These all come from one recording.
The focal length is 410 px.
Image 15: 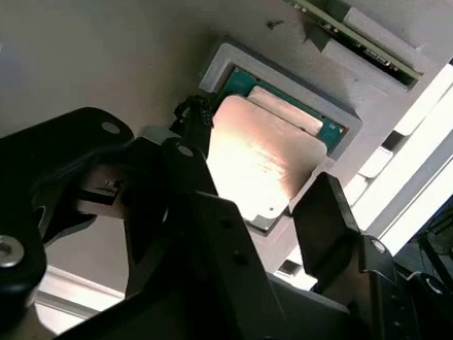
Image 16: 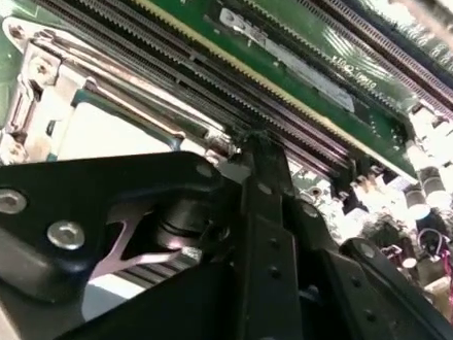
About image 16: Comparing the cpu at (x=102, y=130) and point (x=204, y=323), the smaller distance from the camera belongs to point (x=204, y=323).
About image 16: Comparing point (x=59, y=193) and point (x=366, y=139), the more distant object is point (x=366, y=139).
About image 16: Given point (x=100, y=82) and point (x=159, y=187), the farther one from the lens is point (x=100, y=82).
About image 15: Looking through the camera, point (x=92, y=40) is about fourteen centimetres away.
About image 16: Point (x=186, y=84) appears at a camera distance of fourteen centimetres.
